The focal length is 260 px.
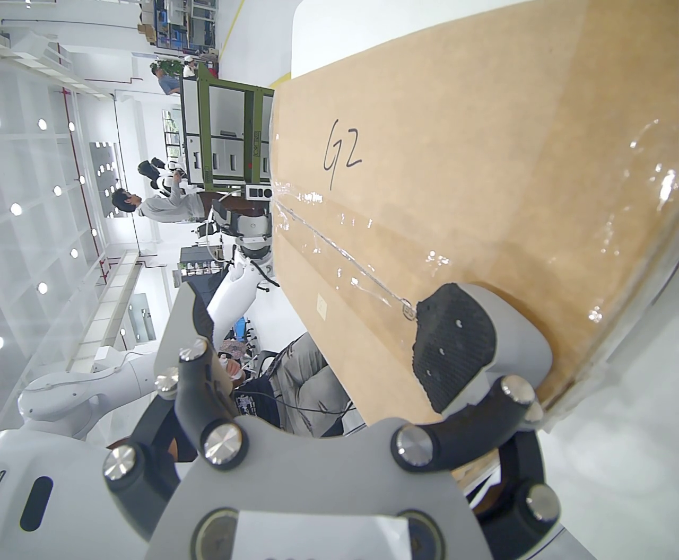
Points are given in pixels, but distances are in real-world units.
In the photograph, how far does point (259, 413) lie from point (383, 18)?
108.7 cm

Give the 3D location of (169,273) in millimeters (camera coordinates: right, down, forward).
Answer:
(-3577, 97, 5497)

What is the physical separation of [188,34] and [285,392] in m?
5.989

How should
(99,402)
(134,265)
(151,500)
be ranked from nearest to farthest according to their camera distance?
(151,500), (99,402), (134,265)

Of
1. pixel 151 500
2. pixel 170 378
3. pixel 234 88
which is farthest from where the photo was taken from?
pixel 234 88

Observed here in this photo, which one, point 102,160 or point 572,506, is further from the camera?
point 102,160

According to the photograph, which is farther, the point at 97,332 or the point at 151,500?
the point at 97,332

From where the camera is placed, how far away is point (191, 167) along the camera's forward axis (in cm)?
172.9

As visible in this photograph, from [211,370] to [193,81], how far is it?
6.700 ft

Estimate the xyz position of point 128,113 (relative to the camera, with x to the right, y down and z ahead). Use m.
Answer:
(-4.131, -3.157, 4.843)

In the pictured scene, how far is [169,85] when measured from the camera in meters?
4.580

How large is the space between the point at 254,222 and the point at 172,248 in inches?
237.47

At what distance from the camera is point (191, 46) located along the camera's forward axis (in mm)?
4202

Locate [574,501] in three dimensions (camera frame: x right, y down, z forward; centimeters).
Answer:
(22.1, 21.1, 19.4)

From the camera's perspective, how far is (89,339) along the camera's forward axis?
4369mm

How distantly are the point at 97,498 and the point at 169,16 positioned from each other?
626.1 cm

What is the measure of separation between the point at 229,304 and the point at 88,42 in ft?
21.246

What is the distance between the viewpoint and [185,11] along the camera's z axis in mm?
3867

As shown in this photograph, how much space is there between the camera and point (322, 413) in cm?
88.5

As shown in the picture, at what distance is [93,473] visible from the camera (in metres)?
0.327

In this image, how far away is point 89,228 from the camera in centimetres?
523.3

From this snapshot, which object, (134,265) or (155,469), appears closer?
(155,469)

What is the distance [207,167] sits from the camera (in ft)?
5.572
